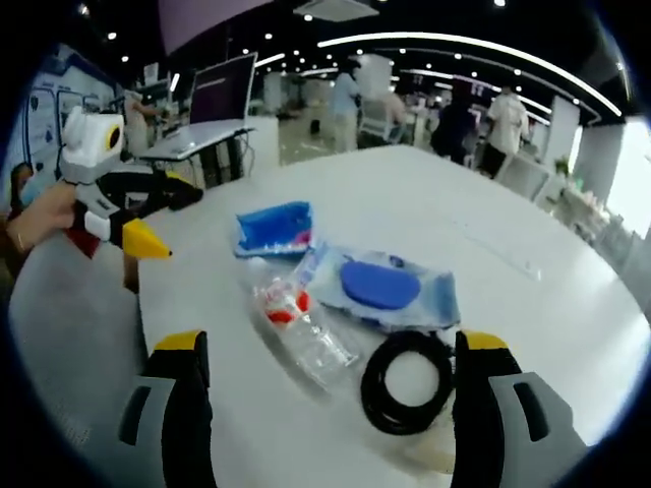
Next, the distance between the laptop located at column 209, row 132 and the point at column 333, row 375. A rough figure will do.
The actual distance between the laptop located at column 209, row 132 and the point at column 333, row 375 is close to 0.65 m.
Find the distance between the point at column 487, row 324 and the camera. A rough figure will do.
The camera's distance to the point at column 487, row 324 comes out to 0.22 m.
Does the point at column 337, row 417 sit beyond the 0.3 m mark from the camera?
No.
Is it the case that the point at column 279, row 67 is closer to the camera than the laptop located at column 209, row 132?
No.
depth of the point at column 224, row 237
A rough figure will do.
The point at column 224, row 237 sits 0.36 m from the camera.
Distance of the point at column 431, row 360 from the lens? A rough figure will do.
The picture puts the point at column 431, row 360 at a depth of 0.19 m.
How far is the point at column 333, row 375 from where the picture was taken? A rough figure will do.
The z-distance from the camera to the point at column 333, row 375 is 0.19 m.
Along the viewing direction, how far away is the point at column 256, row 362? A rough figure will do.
The distance from the camera to the point at column 256, row 362 is 0.19 m.
